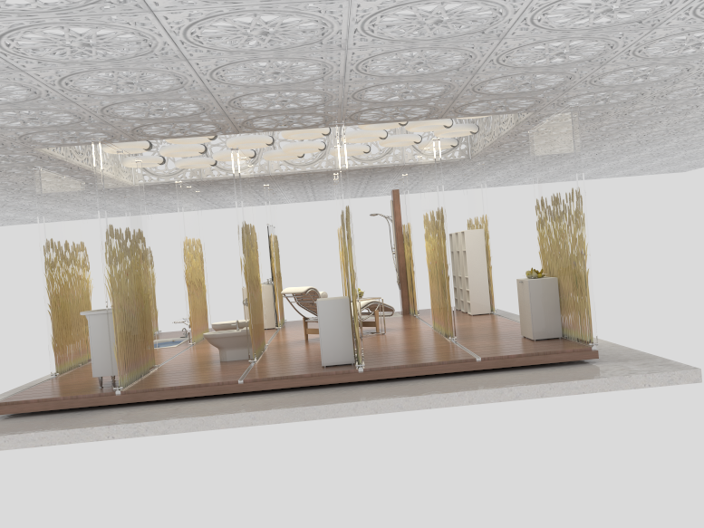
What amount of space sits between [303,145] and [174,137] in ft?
11.6

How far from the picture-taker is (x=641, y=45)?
6.88 m

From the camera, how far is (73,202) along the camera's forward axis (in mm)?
11352

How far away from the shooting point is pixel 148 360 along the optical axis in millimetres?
9584

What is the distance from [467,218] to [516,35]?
29.9 feet

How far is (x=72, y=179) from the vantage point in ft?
37.3

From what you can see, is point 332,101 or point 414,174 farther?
point 414,174

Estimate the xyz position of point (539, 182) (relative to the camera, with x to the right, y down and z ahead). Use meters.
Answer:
(2.34, -1.02, 9.94)

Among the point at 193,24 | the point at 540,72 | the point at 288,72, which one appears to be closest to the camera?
the point at 193,24

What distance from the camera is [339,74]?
7120 millimetres

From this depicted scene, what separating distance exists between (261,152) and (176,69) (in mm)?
8235

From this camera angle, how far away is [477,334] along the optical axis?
422 inches

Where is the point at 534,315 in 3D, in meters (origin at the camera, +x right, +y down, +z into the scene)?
(2.16, 0.61, 9.45)

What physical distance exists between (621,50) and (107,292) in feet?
18.1

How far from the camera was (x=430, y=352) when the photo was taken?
923 centimetres

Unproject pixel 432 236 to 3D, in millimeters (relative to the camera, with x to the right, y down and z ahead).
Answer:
(1112, -374, 11032)

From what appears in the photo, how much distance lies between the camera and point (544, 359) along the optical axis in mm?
8412

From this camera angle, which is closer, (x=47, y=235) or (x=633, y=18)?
(x=633, y=18)

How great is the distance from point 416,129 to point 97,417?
21.4 feet

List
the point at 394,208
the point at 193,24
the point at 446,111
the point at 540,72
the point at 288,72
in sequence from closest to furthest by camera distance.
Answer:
the point at 193,24 < the point at 288,72 < the point at 540,72 < the point at 446,111 < the point at 394,208

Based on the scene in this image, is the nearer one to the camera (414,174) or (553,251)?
(553,251)

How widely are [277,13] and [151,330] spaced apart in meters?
5.59

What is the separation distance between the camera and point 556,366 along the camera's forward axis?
8462mm
